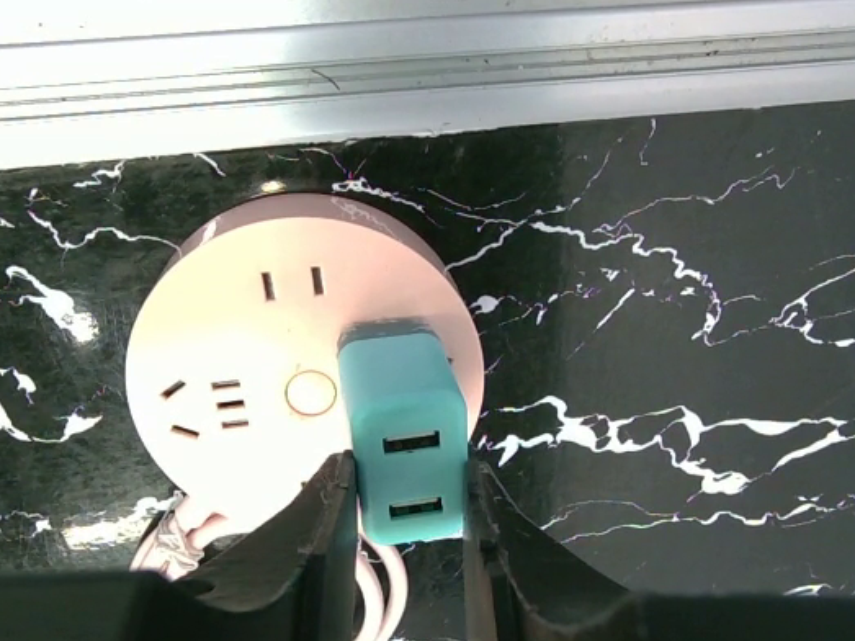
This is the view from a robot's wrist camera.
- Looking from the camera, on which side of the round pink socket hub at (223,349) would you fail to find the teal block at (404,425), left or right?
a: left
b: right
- a
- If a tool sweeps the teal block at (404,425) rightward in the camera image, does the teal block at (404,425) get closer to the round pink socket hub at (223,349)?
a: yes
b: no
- b
